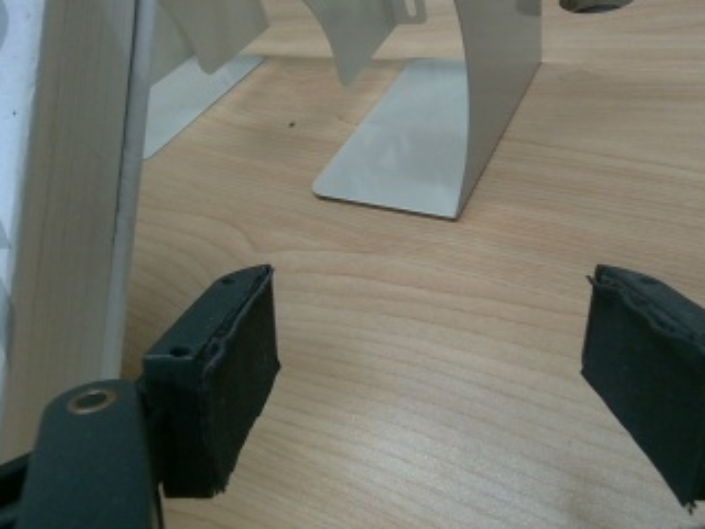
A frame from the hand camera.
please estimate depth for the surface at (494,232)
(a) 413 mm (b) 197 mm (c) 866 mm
b
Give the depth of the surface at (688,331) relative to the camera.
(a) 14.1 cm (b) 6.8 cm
b
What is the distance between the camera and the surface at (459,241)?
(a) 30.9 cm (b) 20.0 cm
b
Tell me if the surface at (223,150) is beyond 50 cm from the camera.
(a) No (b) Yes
a
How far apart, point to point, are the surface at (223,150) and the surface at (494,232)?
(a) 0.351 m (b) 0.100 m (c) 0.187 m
c
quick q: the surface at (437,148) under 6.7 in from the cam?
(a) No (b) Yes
a
